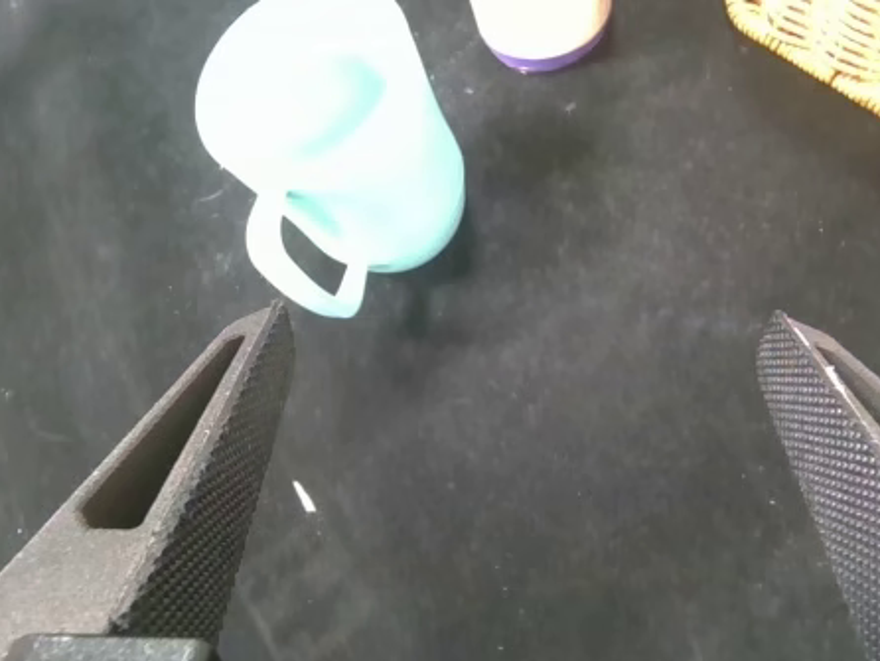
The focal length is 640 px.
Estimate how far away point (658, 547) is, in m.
0.23
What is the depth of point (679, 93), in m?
0.27
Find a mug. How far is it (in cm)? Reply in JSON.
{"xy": [320, 125], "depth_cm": 22.0}
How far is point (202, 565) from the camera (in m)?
0.09
